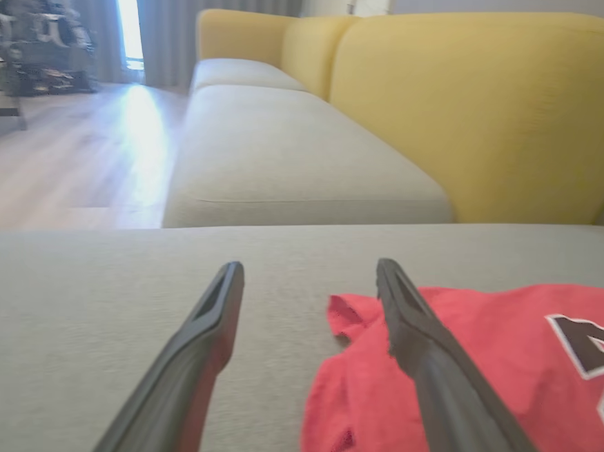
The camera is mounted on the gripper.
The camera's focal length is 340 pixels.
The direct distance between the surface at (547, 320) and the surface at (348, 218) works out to 41.6cm.
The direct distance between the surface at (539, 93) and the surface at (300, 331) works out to 59.4cm.
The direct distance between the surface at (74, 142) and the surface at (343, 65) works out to 138.3cm.
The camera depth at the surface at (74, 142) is 172.4cm.
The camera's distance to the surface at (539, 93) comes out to 56.5cm.
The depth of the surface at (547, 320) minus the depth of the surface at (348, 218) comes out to -40.2cm.
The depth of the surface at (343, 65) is 141.7cm.
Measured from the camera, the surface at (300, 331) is 26.3cm away.
